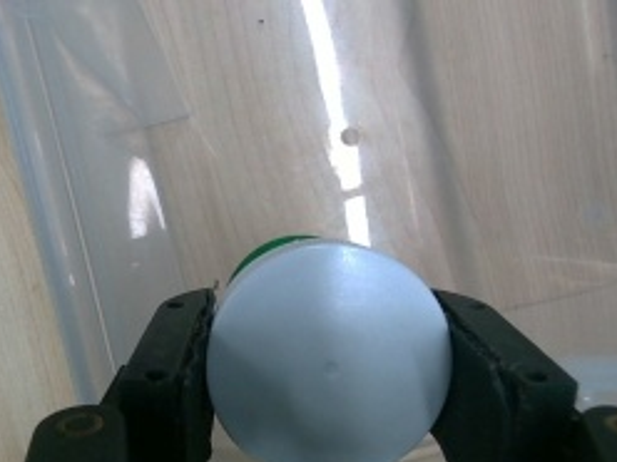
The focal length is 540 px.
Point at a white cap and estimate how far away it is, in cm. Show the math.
Pixel: (327, 361)
Endpoints: (211, 342), (449, 381)
Apparent size = sqrt((449 - 211)^2 + (381 - 342)^2) = 241 px
Physical size: about 3.9 cm
Depth = focal length * physical size / apparent size = 540 * 3.9 / 241 = 8.7 cm
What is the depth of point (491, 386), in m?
0.07
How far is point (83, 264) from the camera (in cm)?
18.8
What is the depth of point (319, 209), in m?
0.19
